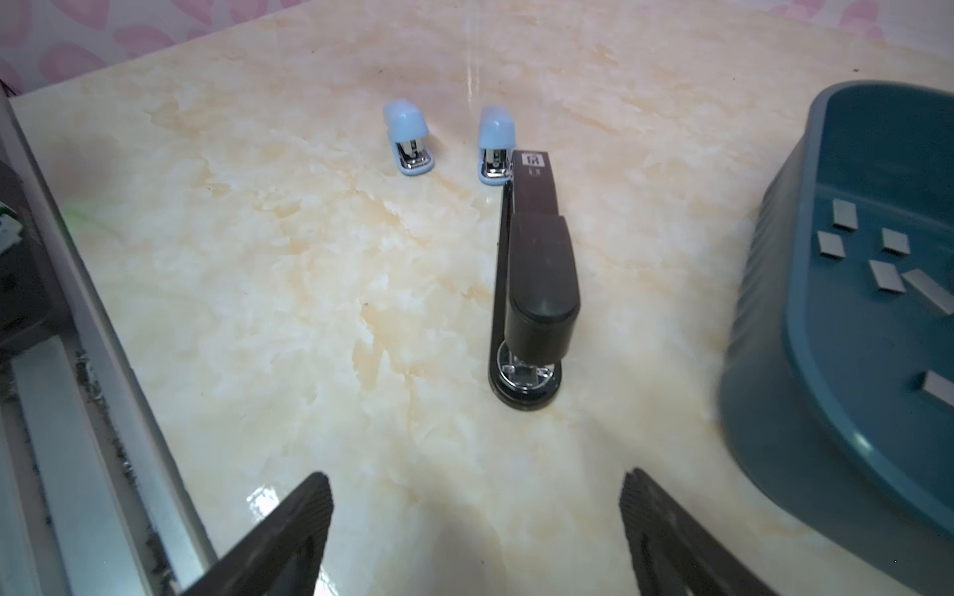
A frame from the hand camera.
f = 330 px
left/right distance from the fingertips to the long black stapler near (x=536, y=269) Right 1.0 in.
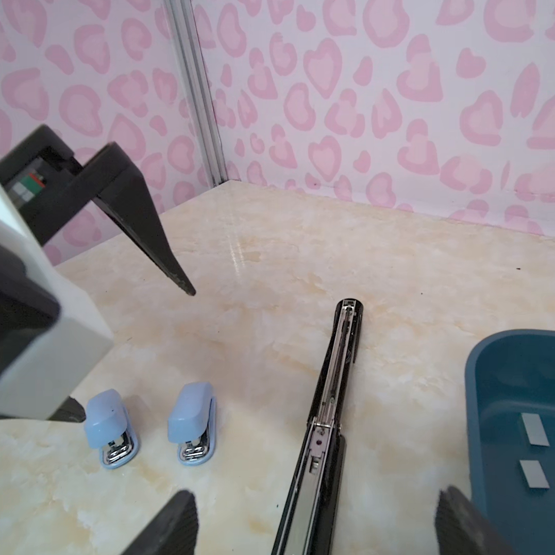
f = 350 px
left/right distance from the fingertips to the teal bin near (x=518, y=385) Right 6.2 in.
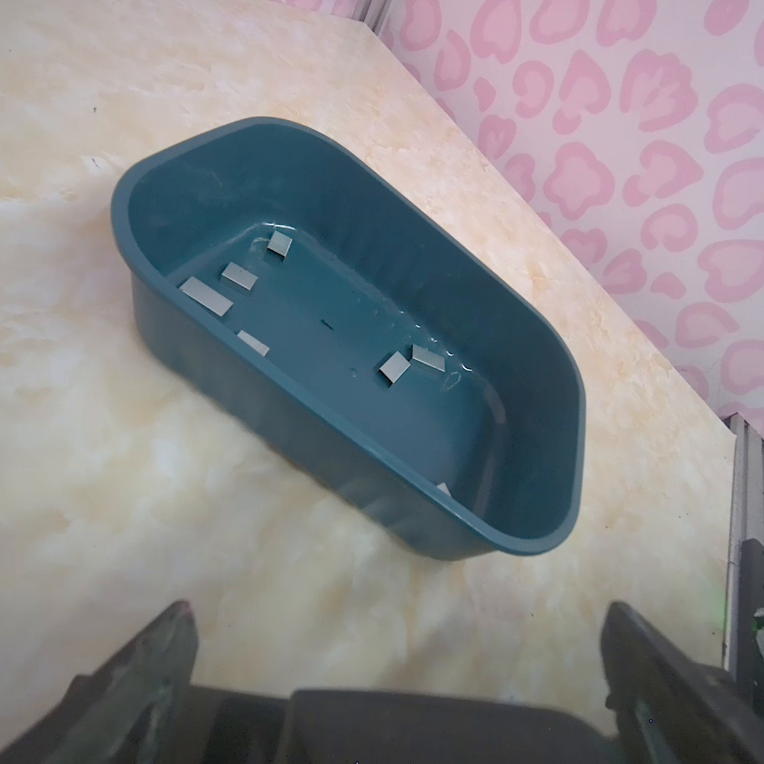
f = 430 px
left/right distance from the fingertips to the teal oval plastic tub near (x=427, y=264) Right 1.0 in.
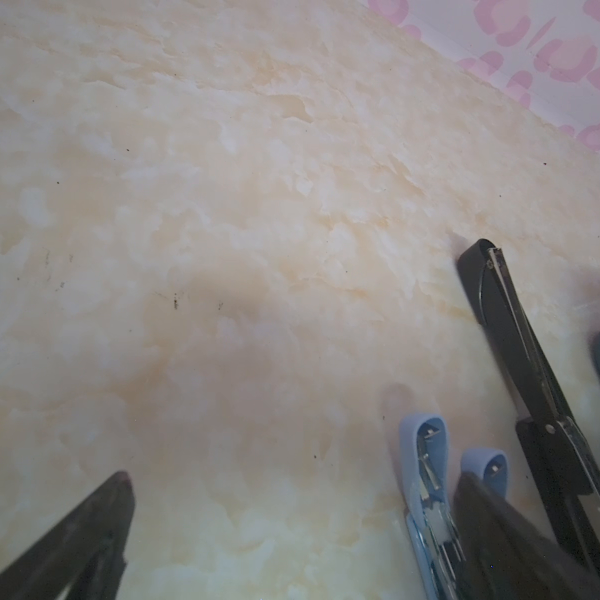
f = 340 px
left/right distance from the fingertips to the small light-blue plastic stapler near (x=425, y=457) Right 3.2 in.
